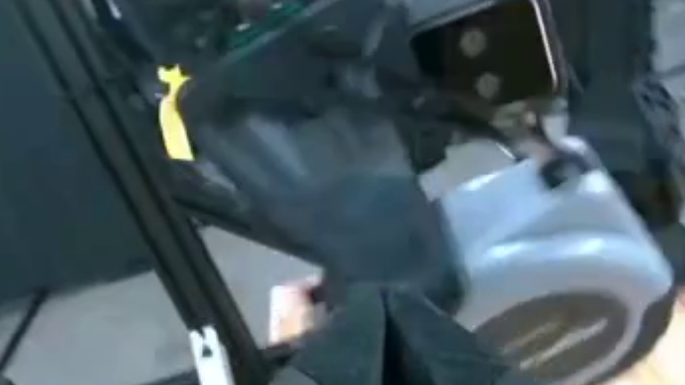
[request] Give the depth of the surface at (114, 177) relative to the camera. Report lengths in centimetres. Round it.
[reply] 48 centimeters.
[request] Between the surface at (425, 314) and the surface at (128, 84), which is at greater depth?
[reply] The surface at (128, 84).
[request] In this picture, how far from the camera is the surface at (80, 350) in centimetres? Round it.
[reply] 226 centimeters.
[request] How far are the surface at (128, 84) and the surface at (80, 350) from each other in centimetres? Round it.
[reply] 208 centimeters.
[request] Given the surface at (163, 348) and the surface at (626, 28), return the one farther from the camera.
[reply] The surface at (163, 348).
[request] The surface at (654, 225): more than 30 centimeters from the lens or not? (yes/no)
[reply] Yes.
